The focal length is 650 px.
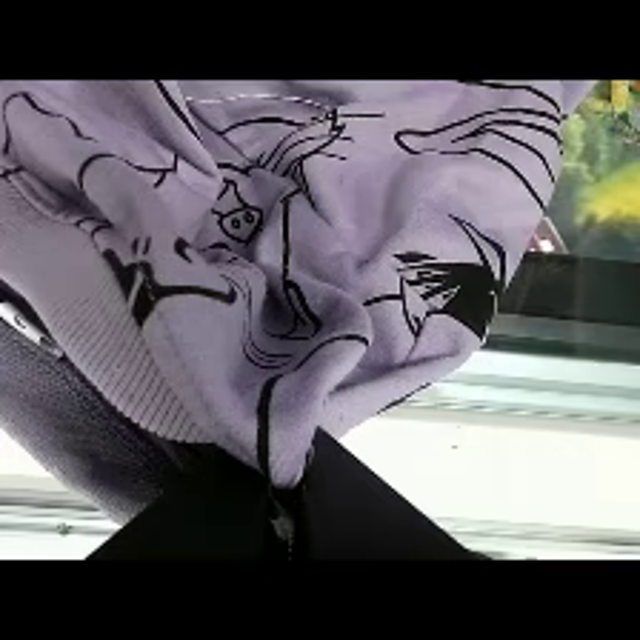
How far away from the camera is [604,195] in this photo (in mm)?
313

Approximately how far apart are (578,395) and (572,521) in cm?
9.8

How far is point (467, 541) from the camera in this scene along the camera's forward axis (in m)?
0.43

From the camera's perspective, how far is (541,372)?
1.213 feet

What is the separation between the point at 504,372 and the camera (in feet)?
1.21

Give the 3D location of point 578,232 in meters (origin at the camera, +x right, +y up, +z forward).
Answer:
(0.149, 0.061, 0.325)

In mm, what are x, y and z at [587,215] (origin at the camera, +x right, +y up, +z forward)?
(150, 68, 319)

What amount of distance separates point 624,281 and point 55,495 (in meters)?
0.34

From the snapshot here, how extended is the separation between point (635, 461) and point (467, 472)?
0.339 feet

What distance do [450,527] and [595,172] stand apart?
0.23m

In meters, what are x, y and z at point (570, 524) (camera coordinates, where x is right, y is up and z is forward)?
(0.190, -0.110, 0.427)

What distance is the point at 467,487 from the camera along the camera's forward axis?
40.9cm

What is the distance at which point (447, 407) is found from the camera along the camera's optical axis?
0.38 m

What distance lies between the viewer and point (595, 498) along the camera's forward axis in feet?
1.37

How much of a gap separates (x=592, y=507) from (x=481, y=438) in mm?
98

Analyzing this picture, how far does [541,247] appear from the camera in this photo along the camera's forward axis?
329 millimetres

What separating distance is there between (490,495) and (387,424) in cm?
9.0

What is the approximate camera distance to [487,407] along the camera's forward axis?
380 millimetres
